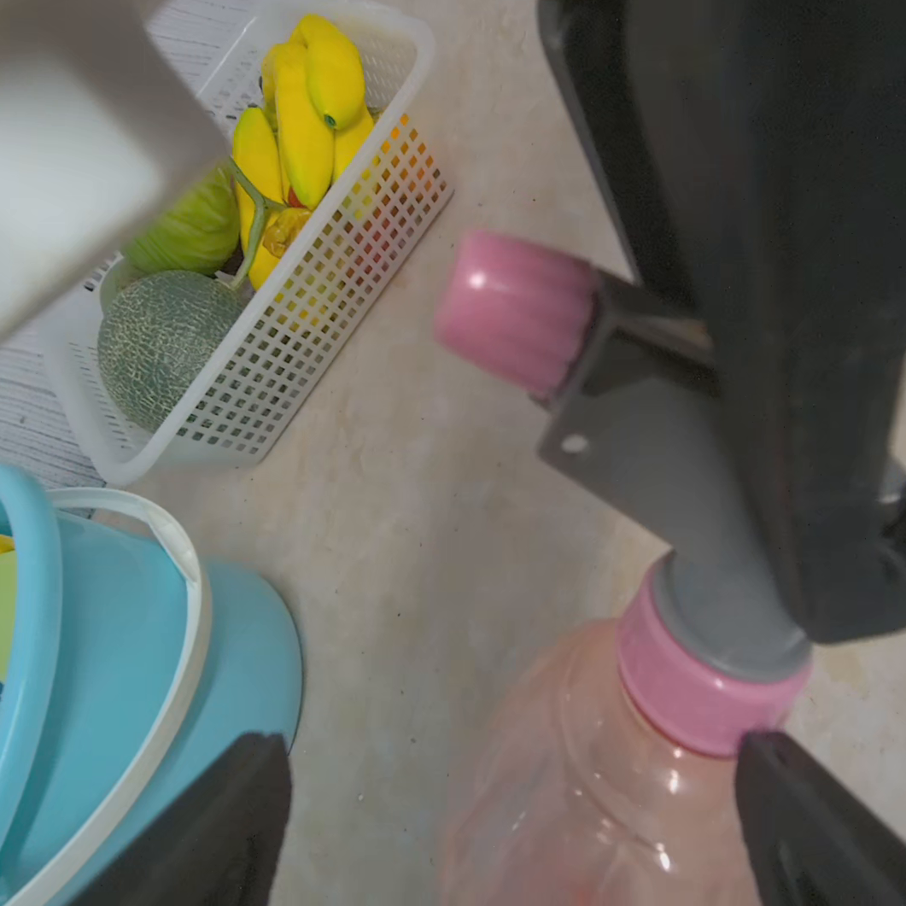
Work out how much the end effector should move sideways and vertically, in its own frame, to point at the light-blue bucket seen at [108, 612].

left 0.17 metres and down 0.10 metres

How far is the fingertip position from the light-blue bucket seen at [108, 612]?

roughly 0.24 metres

